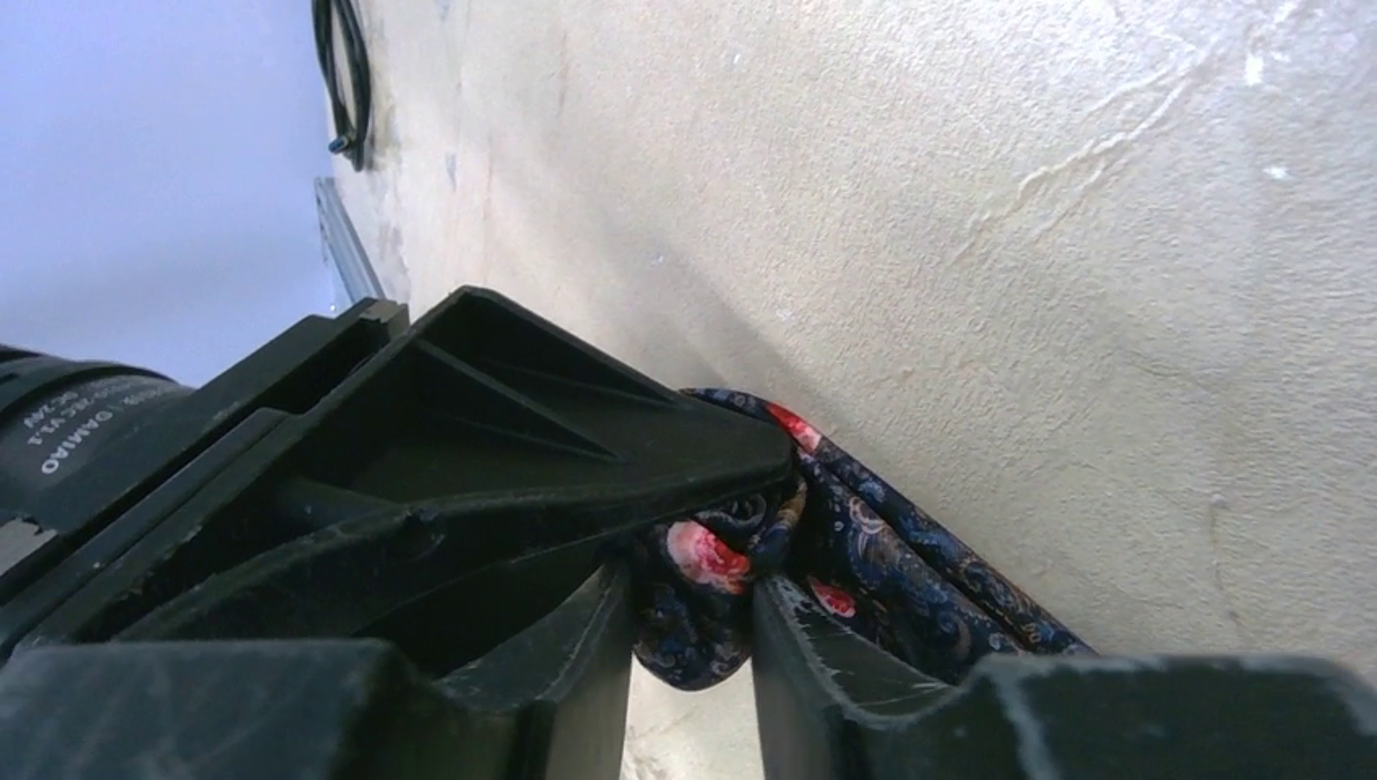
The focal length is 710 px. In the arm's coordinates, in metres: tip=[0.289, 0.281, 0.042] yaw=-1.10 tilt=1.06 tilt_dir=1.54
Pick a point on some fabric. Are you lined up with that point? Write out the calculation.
Fabric: at (902, 584)
Going straight down, the gripper lands at: (689, 573)
Gap right in the picture ≈ 0.033 m
Gap up in the picture ≈ 0.005 m
Picture right, in the arm's axes = (cos(yaw), sin(yaw)) = (cos(-1.10), sin(-1.10)) = (0.454, -0.891)
Picture up, in the arm's axes = (-sin(yaw), cos(yaw)) = (0.891, 0.454)
Move = gap right × picture right + gap up × picture up = 0.033 × (0.454, -0.891) + 0.005 × (0.891, 0.454) = (0.019, -0.027) m
Target = tip + move = (0.289, 0.281) + (0.019, -0.027) = (0.308, 0.254) m
Length of the move = √(0.019² + (-0.027)²) = 0.033 m
Lined up (within 0.02 m)? 0.033 ≥ 0.02, so no
